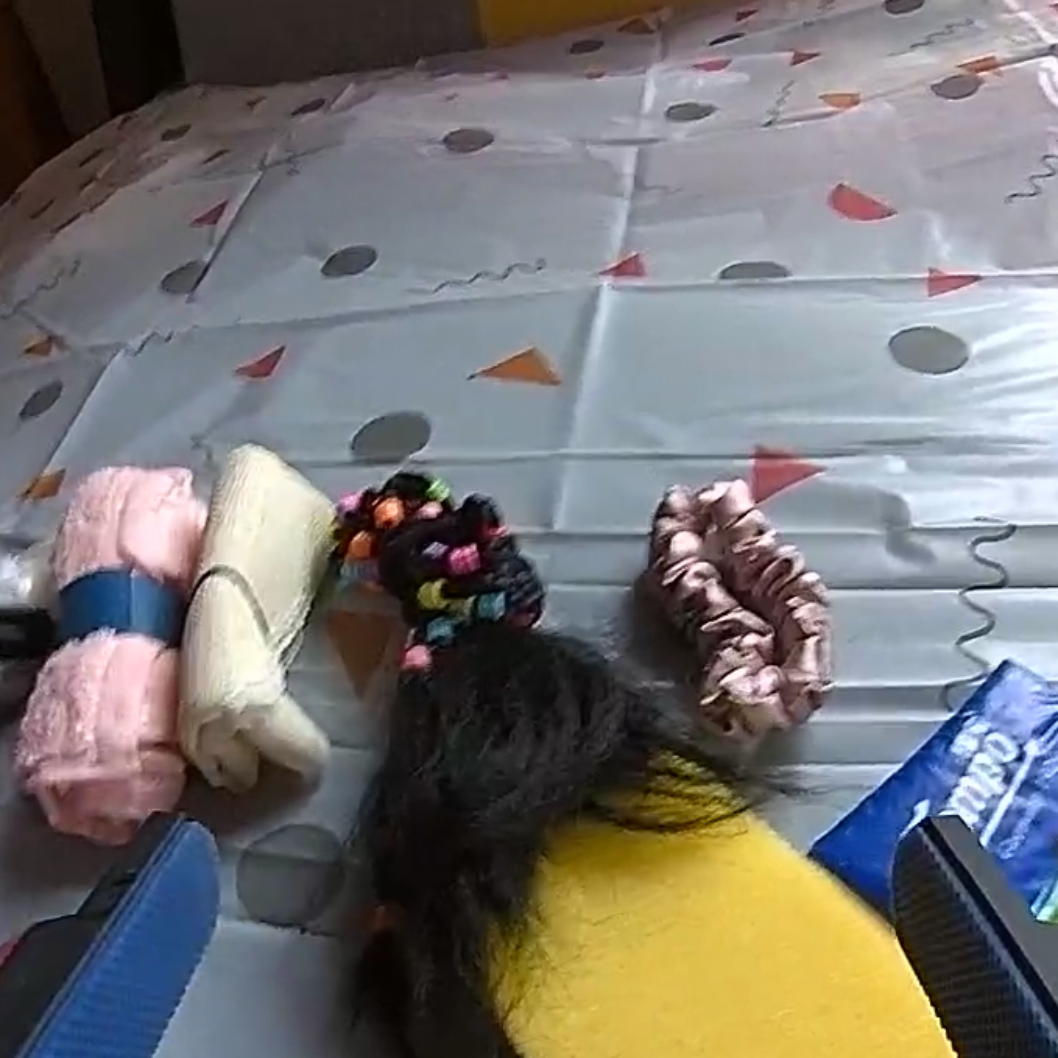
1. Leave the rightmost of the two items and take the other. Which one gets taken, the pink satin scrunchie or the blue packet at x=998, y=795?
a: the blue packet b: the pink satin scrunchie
b: the pink satin scrunchie
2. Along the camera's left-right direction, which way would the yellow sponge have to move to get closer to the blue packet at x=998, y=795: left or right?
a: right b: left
a: right
